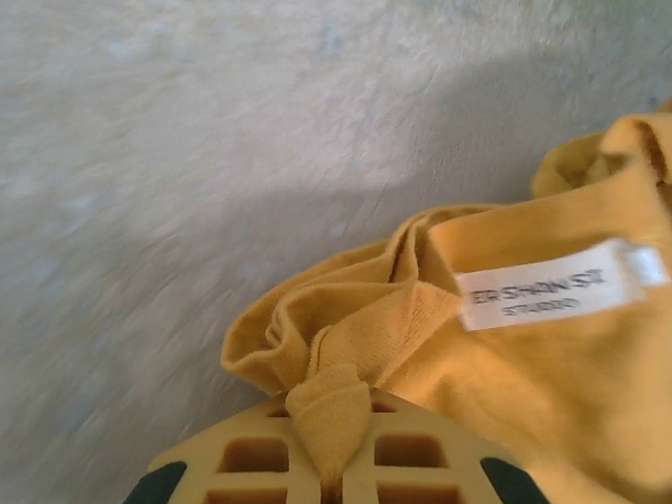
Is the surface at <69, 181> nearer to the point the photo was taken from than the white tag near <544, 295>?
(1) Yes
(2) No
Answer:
(1)
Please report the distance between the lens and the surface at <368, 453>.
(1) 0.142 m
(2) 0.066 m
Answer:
(2)
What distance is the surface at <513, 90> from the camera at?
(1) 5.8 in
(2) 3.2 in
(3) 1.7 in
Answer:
(1)
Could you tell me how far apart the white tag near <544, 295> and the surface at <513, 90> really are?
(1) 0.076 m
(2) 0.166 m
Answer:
(1)
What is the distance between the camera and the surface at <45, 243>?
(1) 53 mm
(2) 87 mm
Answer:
(2)
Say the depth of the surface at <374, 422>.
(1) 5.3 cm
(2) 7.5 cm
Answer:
(2)
